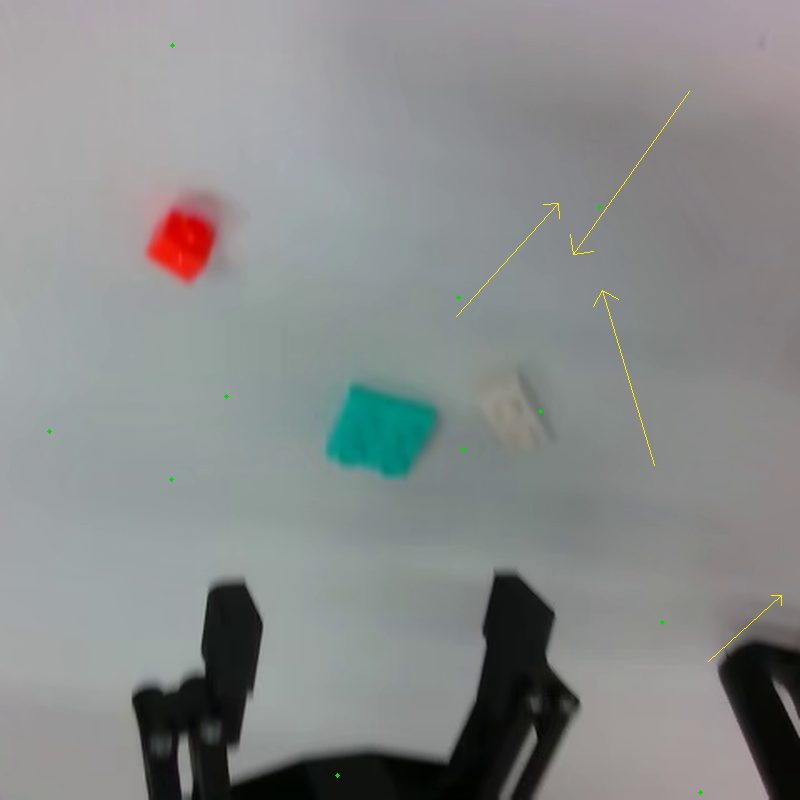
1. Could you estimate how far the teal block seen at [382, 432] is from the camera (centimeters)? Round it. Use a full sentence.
By my estimate, the teal block seen at [382, 432] is 35 cm from the camera.
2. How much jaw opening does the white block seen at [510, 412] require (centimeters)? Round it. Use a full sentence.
The breadth of the white block seen at [510, 412] is about 2 cm.
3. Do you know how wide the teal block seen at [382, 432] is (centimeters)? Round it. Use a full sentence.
The real width of the teal block seen at [382, 432] is roughly 3 cm.
